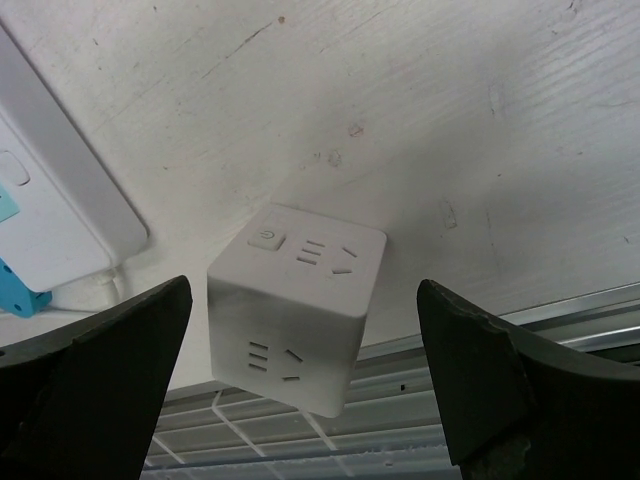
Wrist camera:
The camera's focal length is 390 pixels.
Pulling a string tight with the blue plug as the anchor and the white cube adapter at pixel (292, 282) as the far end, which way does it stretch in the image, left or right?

Right

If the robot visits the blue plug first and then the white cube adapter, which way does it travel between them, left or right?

Right

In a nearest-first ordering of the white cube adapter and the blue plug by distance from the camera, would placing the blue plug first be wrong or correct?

Wrong

